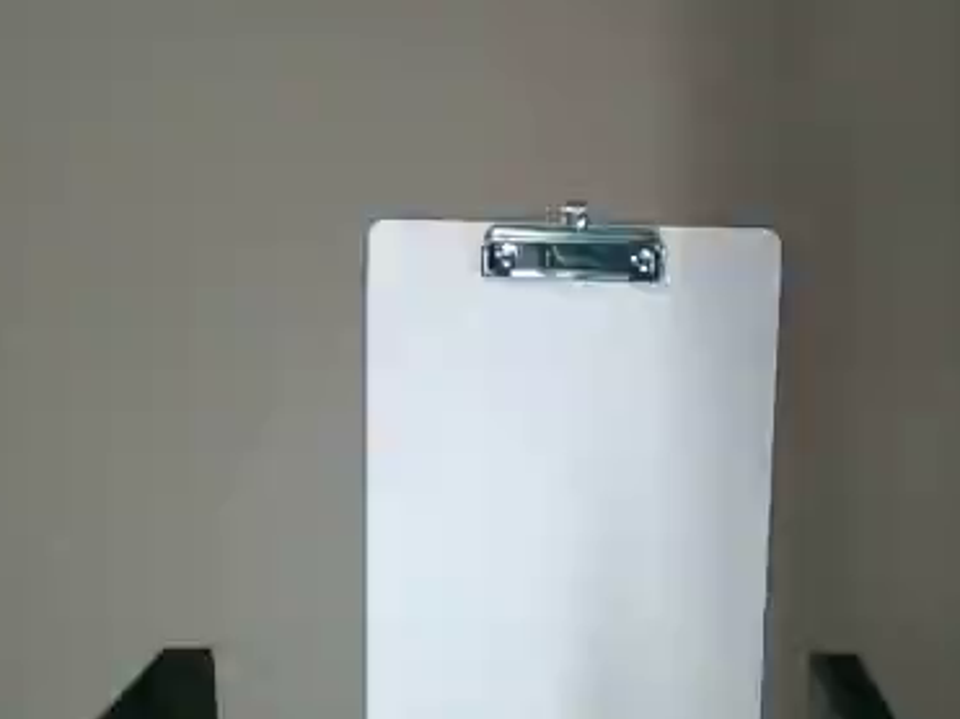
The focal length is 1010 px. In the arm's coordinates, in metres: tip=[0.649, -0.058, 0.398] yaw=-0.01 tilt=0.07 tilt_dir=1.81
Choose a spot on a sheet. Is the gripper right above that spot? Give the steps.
Sheet: pixel (575, 497)
Going straight down, the gripper lands at: (581, 391)
Offset right in the image ≈ -0.003 m
Offset up in the image ≈ -0.059 m
Image right, in the arm's axes = (cos(yaw), sin(yaw)) = (cos(-0.01), sin(-0.01)) = (1.000, -0.010)
Image up, in the arm's axes = (-sin(yaw), cos(yaw)) = (0.010, 1.000)
Move = offset right · image right + offset up · image up = -0.003 · (1.000, -0.010) + (-0.059) · (0.010, 1.000) = (-0.004, -0.059) m
Goal = tip + move = (0.649, -0.058) + (-0.004, -0.059) = (0.645, -0.117) m
Length of the move = √((-0.004)² + (-0.059)²) = 0.059 m
Lined up (within 0.02 m)? 0.059 ≥ 0.02, so no
